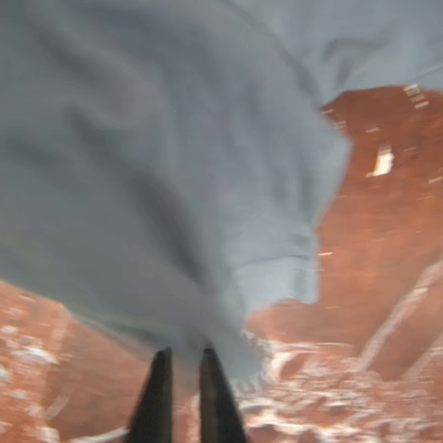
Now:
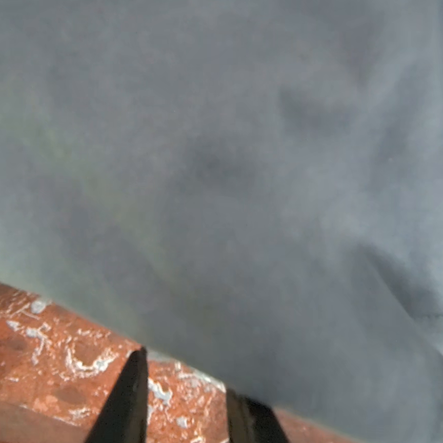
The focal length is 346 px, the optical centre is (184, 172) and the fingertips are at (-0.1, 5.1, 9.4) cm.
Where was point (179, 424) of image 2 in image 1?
[17, 397]
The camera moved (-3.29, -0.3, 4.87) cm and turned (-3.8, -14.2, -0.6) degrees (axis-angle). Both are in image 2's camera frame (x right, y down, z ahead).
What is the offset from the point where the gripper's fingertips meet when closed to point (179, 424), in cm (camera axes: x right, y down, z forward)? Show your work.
In image 1: (17, 397)
Lens distortion: small
Corrected for the turn = (17, 397) rotated by (3.8, 14.2, 0.6) degrees = (115, 348)
Parallax in y = 348 − 424 = -76 px
Pixels from centre = 348 − 172 = 176 px
Depth = (focal length × move down − pixels from centre × move ahead) ÷ parallax = (346 × (-0.3) − 176 × 4.87) ÷ (-76) = (-103.8 − 857.12) ÷ (-76) = -960.92 ÷ (-76) = 12.6 cm
Right of the camera ≈ -0.2 cm
Down from the camera ≈ 8.6 cm
Offset = (right, down, depth) − fingertips = (-0.2, 8.6, 12.6) − (-0.1, 5.1, 9.4) = (-0.1, 3.5, 3.2) cm
Between the fingers? no
